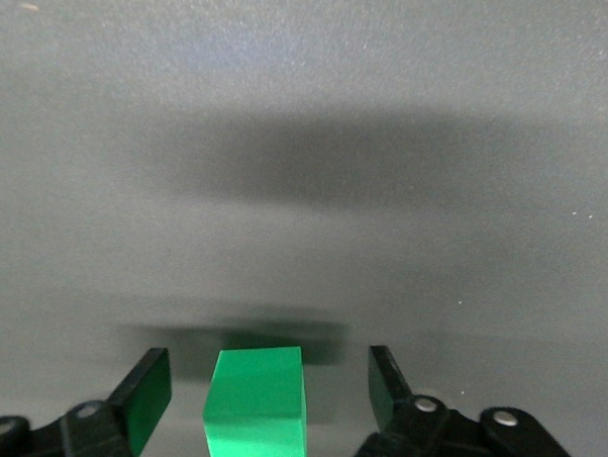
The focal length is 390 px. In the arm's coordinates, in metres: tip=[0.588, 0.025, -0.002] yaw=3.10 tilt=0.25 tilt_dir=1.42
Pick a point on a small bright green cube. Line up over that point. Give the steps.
Small bright green cube: pixel (255, 407)
Spot straight below the gripper: (270, 376)
Offset right in the image: about -0.001 m
Offset up in the image: about 0.012 m (measured in the arm's xy plane; from this camera angle, the point appears below the landing spot)
Image right, in the arm's axes = (cos(yaw), sin(yaw)) = (cos(3.10), sin(3.10)) = (-0.999, 0.042)
Image up, in the arm's axes = (-sin(yaw), cos(yaw)) = (-0.042, -0.999)
Move = offset right * image right + offset up * image up = -0.001 * (-0.999, 0.042) + 0.012 * (-0.042, -0.999) = (0.000, -0.012) m
Target = tip + move = (0.588, 0.025) + (0.000, -0.012) = (0.588, 0.013) m
Distance to move = sqrt(0.000^2 + (-0.012)^2) = 0.012 m
Lined up to begin with (within 0.02 m)? 0.012 < 0.02, so yes
